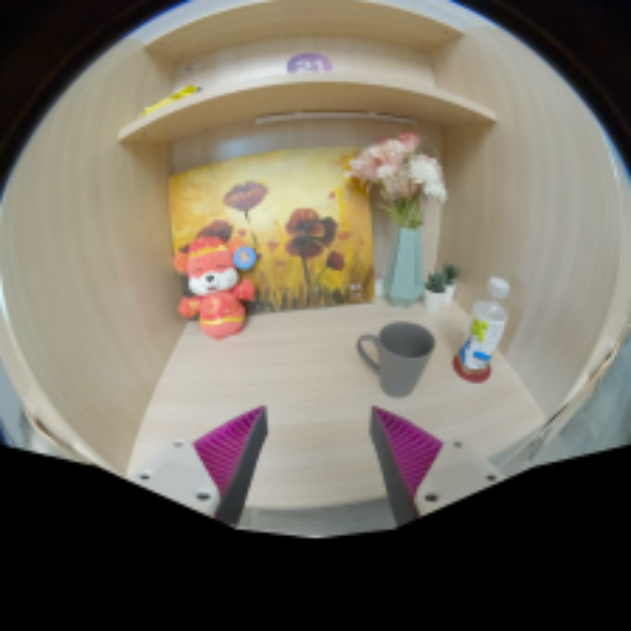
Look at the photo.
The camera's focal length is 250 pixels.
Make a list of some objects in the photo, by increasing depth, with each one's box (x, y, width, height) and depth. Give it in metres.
- clear plastic bottle: [454, 276, 56, 107], 0.327 m
- red round coaster: [454, 355, 36, 28], 0.379 m
- gray mug: [358, 321, 76, 76], 0.394 m
- pink and white flowers: [346, 132, 102, 96], 0.417 m
- red plush toy: [175, 237, 81, 104], 0.501 m
- teal vase: [383, 228, 42, 79], 0.534 m
- yellow flower painting: [169, 146, 206, 167], 0.545 m
- small potted plant: [425, 270, 20, 43], 0.560 m
- small potted plant: [442, 265, 17, 39], 0.571 m

